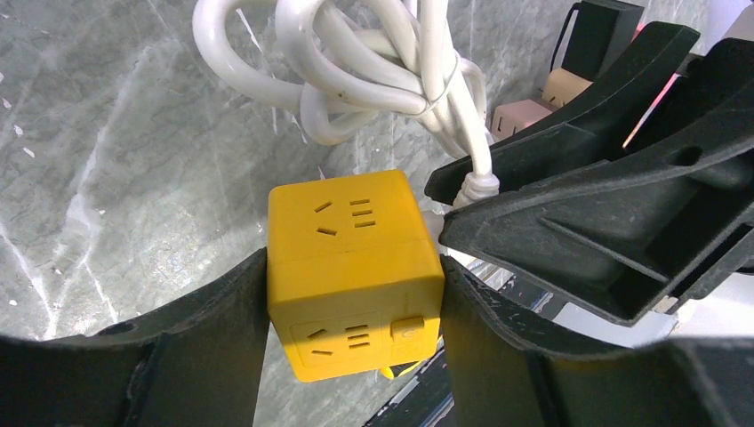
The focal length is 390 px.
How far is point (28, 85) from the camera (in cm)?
15.2
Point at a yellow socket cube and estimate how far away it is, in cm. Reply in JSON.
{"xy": [354, 271], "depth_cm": 12.5}
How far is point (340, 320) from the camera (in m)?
0.129
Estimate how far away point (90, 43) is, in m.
0.160
